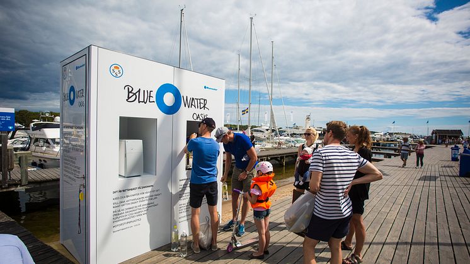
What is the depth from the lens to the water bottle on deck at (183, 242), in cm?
320.3
